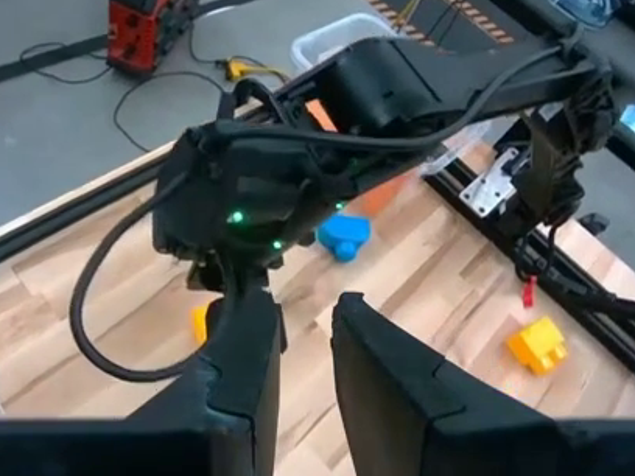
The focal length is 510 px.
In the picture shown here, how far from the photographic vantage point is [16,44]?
1722 millimetres

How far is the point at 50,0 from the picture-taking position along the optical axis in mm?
1889

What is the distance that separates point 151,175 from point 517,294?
0.55 m

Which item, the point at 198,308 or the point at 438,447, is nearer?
the point at 438,447

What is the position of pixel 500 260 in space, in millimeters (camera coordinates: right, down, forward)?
(272, 34, 793)

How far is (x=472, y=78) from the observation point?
317 mm

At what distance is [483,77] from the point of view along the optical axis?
32.4 cm

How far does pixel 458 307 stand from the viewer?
71.9 cm

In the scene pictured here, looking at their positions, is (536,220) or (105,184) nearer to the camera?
(105,184)

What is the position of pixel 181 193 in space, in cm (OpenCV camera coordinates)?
(-8.3, -2.7, 29.7)

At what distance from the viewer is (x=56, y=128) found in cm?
160.2

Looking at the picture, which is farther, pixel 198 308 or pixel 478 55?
pixel 198 308

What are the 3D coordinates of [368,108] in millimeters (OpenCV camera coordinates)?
(27, -72, 284)

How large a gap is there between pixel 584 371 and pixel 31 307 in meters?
0.72

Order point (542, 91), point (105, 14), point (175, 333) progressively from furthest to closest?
1. point (105, 14)
2. point (175, 333)
3. point (542, 91)

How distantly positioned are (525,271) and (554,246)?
0.08 metres

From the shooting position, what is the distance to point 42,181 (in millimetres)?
1485

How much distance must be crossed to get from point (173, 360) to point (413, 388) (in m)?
0.52

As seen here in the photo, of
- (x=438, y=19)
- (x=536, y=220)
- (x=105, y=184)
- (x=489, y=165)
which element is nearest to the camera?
(x=105, y=184)

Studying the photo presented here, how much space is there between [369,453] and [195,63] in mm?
2120

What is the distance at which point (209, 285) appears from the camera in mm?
388

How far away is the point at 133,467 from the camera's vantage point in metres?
0.04

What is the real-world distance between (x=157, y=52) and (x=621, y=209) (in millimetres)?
2079
